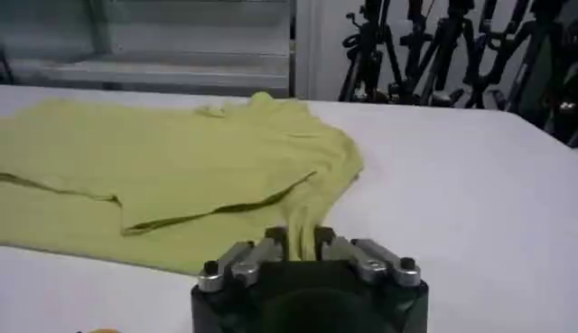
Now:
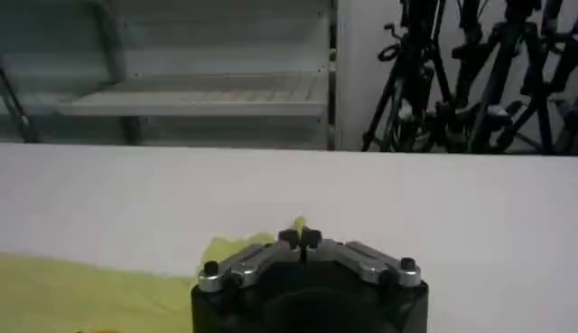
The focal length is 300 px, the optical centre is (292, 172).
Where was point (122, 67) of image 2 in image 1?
[107, 40]
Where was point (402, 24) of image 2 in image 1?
[362, 14]
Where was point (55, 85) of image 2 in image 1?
[42, 50]
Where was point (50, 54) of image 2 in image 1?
[37, 20]
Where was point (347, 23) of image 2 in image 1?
[318, 12]
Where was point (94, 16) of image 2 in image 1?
out of view
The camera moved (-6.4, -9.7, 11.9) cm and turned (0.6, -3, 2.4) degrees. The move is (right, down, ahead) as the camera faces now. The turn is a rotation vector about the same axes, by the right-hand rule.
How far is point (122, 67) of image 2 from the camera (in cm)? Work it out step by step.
Match in image 1: (107, 40)
Lens distortion: small
With the camera's turn undone = (107, 40) rotated by (-0.6, 3, -2.4) degrees = (124, 55)
Parallax in y = 55 - 67 = -12 px
Pixels from centre = 55 - 172 = -117 px
Depth = (focal length · move down - pixels from centre · move ahead) / parallax = (300 · (-9.7) - (-117) · 11.9) / (-12) = (-2910 - (-1392.3)) / (-12) = -1517.7 / (-12) = 126.5 cm
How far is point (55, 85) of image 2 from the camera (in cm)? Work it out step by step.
Match in image 1: (42, 50)
Lens distortion: small
With the camera's turn undone = (42, 50) rotated by (-0.6, 3, -2.4) degrees = (64, 68)
Parallax in y = 68 - 85 = -17 px
Pixels from centre = 68 - 172 = -104 px
Depth = (focal length · move down - pixels from centre · move ahead) / parallax = (300 · (-9.7) - (-104) · 11.9) / (-17) = (-2910 - (-1237.6)) / (-17) = -1672.4 / (-17) = 98.4 cm
